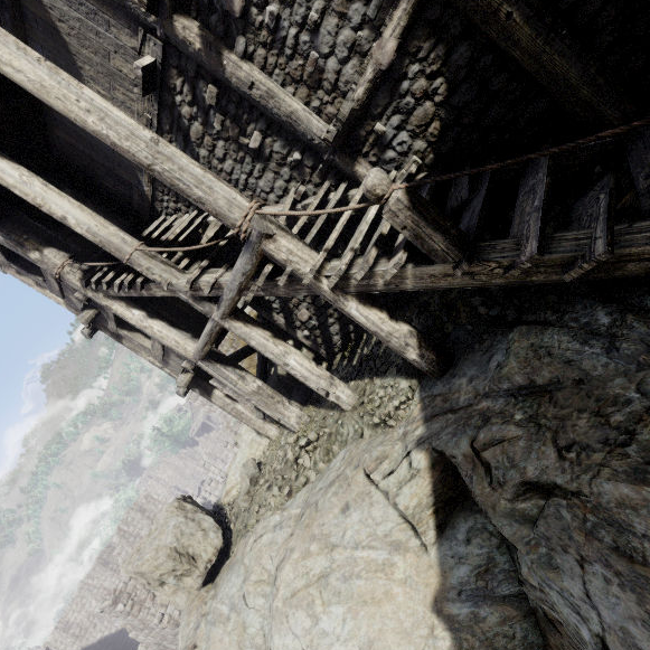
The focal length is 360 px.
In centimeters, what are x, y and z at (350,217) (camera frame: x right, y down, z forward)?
(45, -189, 636)

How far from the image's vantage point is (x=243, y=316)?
6340 millimetres

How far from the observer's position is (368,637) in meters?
4.32

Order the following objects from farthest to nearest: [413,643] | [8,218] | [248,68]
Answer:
[8,218] > [248,68] > [413,643]

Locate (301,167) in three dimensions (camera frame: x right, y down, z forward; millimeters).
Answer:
(-396, -2641, 6073)

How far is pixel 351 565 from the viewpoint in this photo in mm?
4853

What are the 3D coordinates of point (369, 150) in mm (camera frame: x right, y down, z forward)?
(665, -2589, 5376)

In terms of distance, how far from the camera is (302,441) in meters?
7.40

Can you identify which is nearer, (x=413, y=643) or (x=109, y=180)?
(x=413, y=643)

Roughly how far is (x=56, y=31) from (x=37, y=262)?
13.6ft

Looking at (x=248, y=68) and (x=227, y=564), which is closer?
(x=248, y=68)

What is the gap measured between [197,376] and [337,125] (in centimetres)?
758

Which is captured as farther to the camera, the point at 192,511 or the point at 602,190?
the point at 192,511

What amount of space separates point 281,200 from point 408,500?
540 cm

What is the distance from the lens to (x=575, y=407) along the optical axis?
115 inches

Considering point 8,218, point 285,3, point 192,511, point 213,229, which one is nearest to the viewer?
point 285,3

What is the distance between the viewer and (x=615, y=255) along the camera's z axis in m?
2.92

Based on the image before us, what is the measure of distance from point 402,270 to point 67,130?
26.0 ft

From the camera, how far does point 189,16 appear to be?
5.06m

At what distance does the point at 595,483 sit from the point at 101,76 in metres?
8.75

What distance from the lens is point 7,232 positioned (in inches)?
289

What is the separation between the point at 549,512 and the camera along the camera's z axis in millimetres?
2780

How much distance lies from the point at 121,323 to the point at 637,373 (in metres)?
9.94
